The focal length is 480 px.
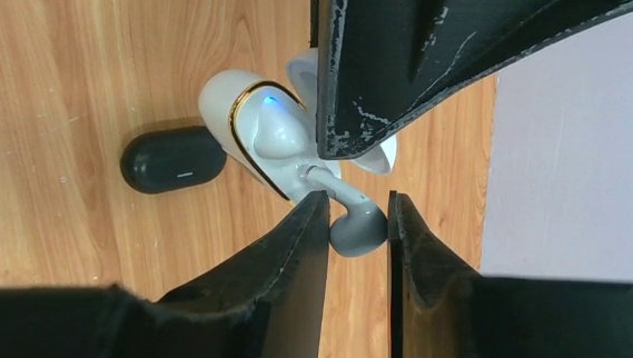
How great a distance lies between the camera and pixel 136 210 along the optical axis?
1.080 ft

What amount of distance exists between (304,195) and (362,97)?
44 millimetres

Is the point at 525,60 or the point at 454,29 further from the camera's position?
the point at 525,60

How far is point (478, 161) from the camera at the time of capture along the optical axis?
56.5cm

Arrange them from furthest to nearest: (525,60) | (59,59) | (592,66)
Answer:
1. (525,60)
2. (592,66)
3. (59,59)

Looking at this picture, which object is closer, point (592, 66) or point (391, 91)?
point (391, 91)

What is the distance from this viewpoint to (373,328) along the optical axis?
1.719 ft

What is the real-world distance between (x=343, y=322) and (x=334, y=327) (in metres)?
0.011

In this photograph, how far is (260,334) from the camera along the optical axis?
0.224ft

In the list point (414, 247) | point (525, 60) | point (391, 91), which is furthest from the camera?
point (525, 60)

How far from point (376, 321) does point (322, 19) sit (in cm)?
47.2

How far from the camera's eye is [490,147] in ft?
1.869

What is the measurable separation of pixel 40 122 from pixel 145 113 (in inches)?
2.22

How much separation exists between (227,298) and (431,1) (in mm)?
69

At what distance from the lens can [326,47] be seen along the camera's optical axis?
0.100 m

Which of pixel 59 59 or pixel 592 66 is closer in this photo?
pixel 59 59

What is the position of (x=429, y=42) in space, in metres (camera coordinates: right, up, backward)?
(0.025, 0.030, -0.102)

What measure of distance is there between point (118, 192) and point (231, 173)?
0.079 metres

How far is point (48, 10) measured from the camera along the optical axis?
26.7cm

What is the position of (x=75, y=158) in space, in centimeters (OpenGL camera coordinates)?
(-14.1, 1.3, -29.7)

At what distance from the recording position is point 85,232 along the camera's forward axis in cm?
31.4

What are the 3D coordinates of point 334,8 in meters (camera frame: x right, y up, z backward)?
(0.003, 0.032, -0.087)

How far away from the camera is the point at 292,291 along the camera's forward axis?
0.089 metres
